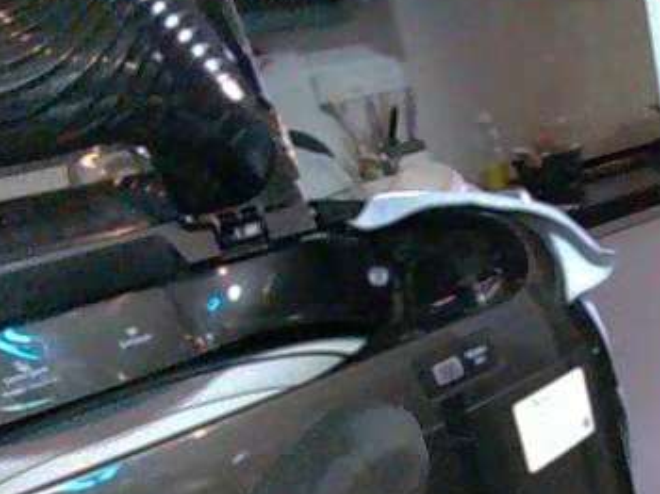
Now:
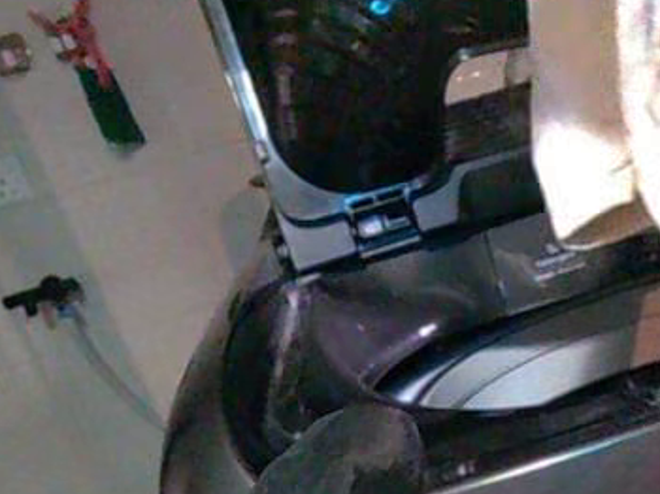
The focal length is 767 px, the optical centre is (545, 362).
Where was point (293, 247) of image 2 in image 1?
out of view
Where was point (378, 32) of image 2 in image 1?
out of view
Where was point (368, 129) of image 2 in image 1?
out of view
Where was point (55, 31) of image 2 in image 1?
out of view
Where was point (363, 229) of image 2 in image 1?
out of view
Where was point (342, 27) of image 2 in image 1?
out of view
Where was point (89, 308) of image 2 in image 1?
out of view
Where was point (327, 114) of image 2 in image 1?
out of view
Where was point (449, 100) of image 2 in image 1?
out of view
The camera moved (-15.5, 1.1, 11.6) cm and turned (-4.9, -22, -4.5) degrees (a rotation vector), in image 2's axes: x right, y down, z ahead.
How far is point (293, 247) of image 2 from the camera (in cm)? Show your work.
In image 1: out of view, so can't triangulate
Depth by eye ~ 50.4 cm
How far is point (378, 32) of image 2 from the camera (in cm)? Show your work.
In image 1: out of view, so can't triangulate
Depth by eye ~ 46.8 cm
